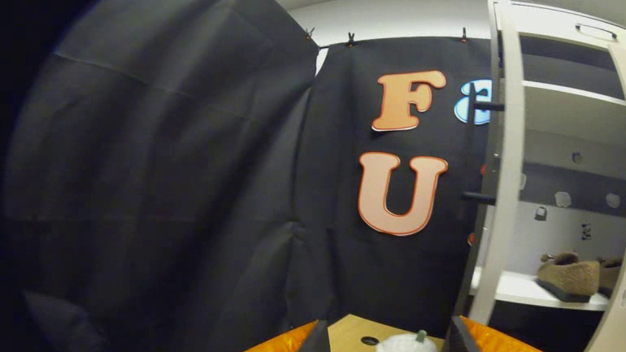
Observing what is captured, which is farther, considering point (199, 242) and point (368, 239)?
point (368, 239)

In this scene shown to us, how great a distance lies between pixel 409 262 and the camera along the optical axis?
2.681ft

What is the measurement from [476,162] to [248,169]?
0.76 metres

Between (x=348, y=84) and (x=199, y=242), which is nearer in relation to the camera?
(x=199, y=242)

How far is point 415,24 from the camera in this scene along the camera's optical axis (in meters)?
0.99

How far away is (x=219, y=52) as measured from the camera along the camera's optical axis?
69.1 cm

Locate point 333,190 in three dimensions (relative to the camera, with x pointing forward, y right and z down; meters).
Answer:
(1.046, 0.083, 0.067)

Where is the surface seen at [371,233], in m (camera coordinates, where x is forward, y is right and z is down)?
(0.921, 0.214, 0.243)

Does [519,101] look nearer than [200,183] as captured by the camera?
Yes

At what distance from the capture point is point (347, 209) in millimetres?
1002

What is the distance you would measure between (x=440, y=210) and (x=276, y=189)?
586mm

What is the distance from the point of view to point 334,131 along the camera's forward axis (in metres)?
1.06

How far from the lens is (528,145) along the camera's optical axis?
0.53 metres

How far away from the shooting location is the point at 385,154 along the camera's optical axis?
92.3 cm

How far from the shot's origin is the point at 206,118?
70.8 cm

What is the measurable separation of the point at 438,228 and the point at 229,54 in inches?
37.42

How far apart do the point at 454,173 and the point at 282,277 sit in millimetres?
779
